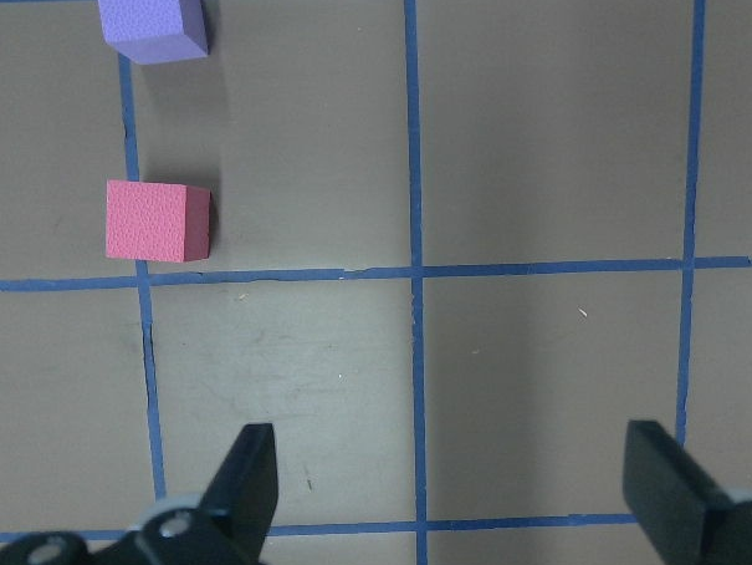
### How far forward along the gripper's axis does the purple block located at (153,29) sit relative to the gripper's fingertips? (Unit: inches) Answer in JSON.
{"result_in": 11.8}

### How far forward along the gripper's axis does the pinkish-red block located at (158,222) sit relative to the gripper's fingertips? (Unit: inches) Answer in JSON.
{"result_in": 11.5}

### Does the purple block located at (153,29) appear on the left or right relative to the tool tip? Answer in JSON.
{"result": "left"}

### I'm trying to aim at the pinkish-red block located at (158,222) — tell me the sideways and up/down shift. (Unit: inches) Answer in JSON. Positive means left and down.
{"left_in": 8.2, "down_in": -1.2}

### Up or down in the image to point at the purple block located at (153,29)? Answer in JSON.
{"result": "up"}

